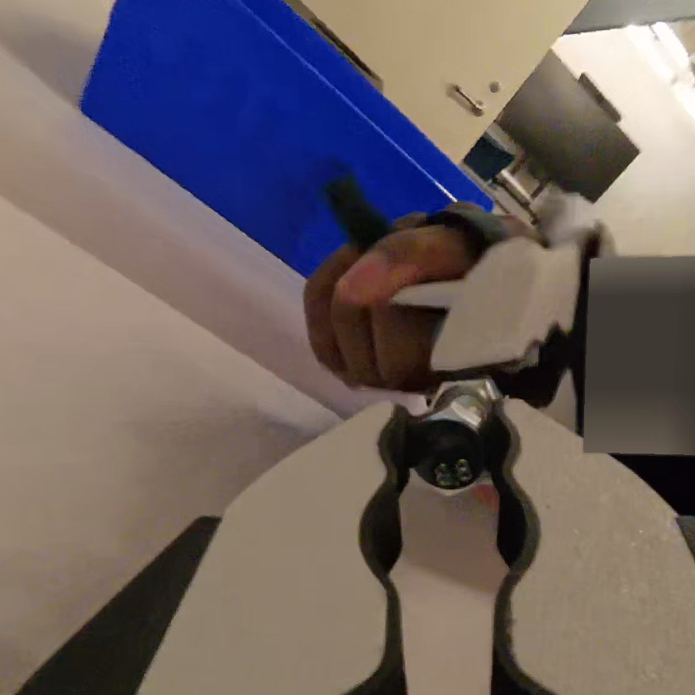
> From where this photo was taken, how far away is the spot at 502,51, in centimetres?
Somewhere near 267.6 centimetres.
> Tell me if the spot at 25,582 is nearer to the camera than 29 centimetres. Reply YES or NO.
YES
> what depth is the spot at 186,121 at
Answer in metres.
That's 0.404 metres.
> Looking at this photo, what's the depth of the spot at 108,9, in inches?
Depth: 24.6 inches.
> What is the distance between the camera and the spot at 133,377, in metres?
0.248 metres, roughly.
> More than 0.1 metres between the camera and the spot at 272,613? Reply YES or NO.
NO
